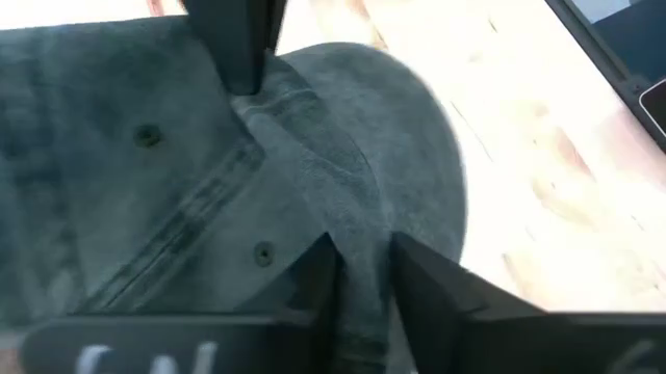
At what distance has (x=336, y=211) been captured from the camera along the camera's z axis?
0.100 meters

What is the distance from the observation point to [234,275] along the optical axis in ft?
0.370

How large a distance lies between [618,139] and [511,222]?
0.106m

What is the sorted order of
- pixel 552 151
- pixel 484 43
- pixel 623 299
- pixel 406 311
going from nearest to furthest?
pixel 406 311
pixel 623 299
pixel 552 151
pixel 484 43

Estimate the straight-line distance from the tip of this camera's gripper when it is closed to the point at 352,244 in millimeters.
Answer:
15

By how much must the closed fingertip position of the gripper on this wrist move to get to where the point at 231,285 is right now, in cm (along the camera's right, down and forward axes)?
(-4.5, 1.3, 0.3)

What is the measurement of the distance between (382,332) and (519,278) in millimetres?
164

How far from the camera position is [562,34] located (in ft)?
0.902

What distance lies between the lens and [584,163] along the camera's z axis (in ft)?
0.781

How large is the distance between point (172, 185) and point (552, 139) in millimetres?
254

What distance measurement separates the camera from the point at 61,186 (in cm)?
10.7

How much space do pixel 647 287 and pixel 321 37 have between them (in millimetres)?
293

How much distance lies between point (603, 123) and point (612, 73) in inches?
1.80

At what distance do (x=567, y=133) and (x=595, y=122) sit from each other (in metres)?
0.024

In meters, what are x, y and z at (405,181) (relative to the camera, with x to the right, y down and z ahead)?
(0.024, -0.003, 0.118)

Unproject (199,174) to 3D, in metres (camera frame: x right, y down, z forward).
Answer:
(-0.047, -0.006, 0.115)

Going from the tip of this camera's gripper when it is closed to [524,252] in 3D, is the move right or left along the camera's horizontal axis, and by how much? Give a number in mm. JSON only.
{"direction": "right", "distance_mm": 114}

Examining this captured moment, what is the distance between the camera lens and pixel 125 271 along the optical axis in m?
0.106

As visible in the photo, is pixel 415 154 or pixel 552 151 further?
pixel 552 151

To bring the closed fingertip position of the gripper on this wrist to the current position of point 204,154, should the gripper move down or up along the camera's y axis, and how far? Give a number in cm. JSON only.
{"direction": "up", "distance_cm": 3.2}

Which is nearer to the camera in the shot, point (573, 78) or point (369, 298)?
point (369, 298)

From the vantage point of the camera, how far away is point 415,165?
4.79 inches

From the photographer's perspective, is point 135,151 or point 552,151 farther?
point 552,151

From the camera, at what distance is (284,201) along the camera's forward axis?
4.38 inches

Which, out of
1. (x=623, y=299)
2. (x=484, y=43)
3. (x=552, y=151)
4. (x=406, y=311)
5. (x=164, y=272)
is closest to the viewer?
(x=406, y=311)

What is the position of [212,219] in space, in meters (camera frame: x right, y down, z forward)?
(-0.042, 0.010, 0.114)

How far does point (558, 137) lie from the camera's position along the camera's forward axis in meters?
0.246
